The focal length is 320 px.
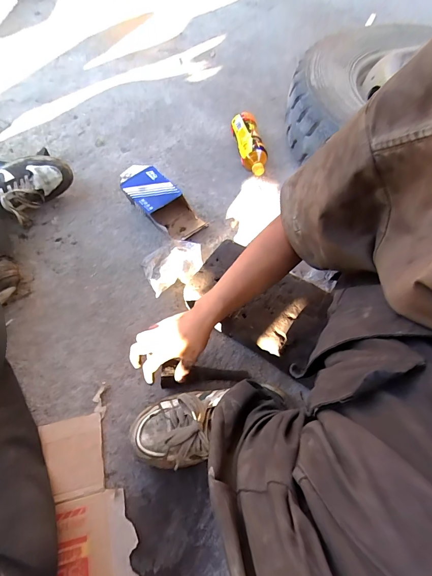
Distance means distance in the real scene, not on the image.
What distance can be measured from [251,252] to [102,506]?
0.45 metres

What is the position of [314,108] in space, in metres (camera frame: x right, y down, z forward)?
(0.218, -0.398, 0.699)

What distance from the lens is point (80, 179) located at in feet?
2.60

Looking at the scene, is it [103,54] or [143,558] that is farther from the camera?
[103,54]

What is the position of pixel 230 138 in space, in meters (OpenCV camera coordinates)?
(0.042, -0.414, 0.875)

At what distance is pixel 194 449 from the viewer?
0.46 meters

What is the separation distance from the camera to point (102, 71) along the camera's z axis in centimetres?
102.7

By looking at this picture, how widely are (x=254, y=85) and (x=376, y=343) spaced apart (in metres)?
1.01

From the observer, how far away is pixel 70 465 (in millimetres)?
512

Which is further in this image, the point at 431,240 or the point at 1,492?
the point at 1,492

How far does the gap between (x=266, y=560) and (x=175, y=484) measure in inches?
15.20

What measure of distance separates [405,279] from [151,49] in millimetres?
1216

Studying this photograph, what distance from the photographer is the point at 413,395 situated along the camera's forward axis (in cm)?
19.7

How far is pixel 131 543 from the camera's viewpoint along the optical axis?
0.46 m

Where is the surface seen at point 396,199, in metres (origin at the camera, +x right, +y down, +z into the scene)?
(0.168, -0.083, 0.294)

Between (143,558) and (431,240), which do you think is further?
(143,558)

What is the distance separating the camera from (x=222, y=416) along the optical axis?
344 mm

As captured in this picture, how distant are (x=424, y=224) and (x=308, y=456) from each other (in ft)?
0.69

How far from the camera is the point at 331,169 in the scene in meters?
0.32

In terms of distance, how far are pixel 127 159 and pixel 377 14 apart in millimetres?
1039

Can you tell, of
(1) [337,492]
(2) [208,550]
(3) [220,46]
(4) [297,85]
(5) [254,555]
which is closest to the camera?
(1) [337,492]

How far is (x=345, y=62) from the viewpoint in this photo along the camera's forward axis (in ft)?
2.51

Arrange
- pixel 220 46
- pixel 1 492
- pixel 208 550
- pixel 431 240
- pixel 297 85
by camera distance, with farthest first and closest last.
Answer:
1. pixel 220 46
2. pixel 297 85
3. pixel 208 550
4. pixel 1 492
5. pixel 431 240
